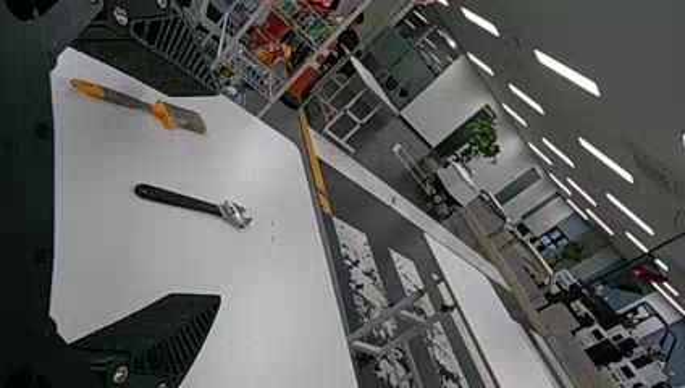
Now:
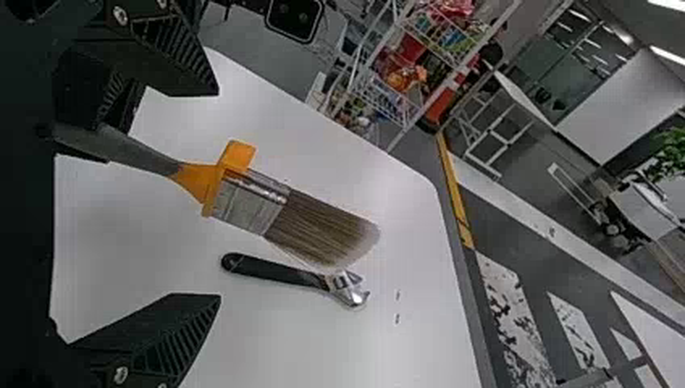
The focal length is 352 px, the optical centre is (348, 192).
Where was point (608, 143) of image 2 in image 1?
[438, 129]
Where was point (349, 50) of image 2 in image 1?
[214, 18]
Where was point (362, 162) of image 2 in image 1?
[238, 124]
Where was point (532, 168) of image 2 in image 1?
[380, 147]
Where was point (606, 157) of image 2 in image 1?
[437, 141]
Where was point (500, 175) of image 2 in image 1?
[353, 151]
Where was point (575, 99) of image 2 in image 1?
[416, 89]
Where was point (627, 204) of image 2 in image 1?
[447, 178]
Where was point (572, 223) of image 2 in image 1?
[410, 194]
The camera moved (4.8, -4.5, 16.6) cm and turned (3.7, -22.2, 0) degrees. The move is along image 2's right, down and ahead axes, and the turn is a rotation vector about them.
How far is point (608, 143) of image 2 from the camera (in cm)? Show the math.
Match in image 1: (438, 129)
Lens distortion: small
Without the rotation = (438, 129) rotated by (-3.7, 22.2, 0) degrees = (607, 142)
Parallax in x = 607 - 608 = -1 px, too small to triangulate
Depth ~ 693.3 cm
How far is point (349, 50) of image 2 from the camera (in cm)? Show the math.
Match in image 1: (214, 18)
Lens distortion: small
Without the rotation = (214, 18) rotated by (-3.7, 22.2, 0) degrees = (358, 56)
Parallax in x = 358 - 349 = 9 px, too small to triangulate
Depth ~ 190.2 cm
